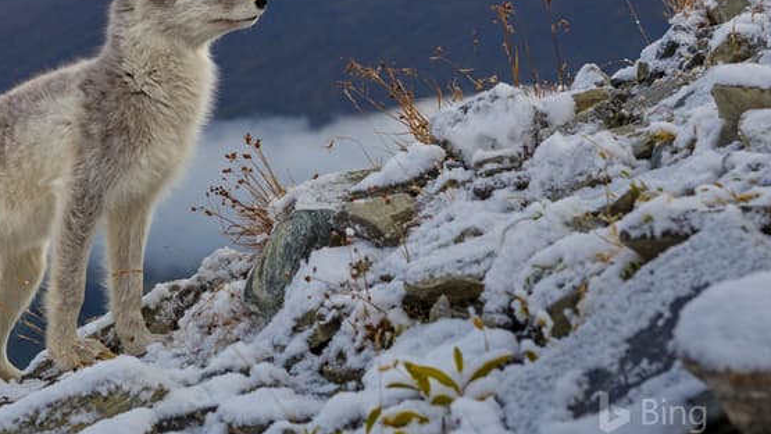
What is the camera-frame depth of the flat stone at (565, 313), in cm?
453.5
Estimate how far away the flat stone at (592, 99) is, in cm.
749.2
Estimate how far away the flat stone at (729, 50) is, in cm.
673.6
